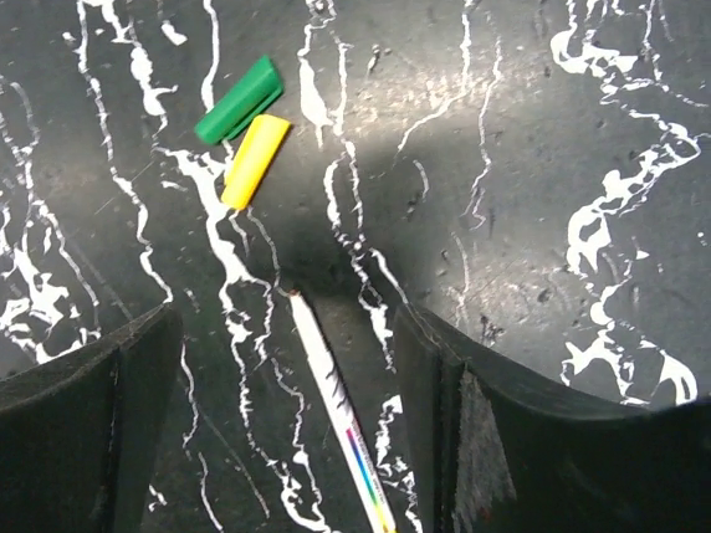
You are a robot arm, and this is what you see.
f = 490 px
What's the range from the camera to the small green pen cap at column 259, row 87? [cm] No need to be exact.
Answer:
Close to 19 centimeters.
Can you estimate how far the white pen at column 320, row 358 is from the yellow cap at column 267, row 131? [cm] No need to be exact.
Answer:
Close to 10 centimeters.
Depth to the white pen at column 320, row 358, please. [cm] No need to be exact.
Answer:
Estimated at 22 centimeters.
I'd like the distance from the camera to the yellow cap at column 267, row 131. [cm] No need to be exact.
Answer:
The depth is 20 centimeters.
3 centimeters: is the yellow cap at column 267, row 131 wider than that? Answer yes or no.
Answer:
No
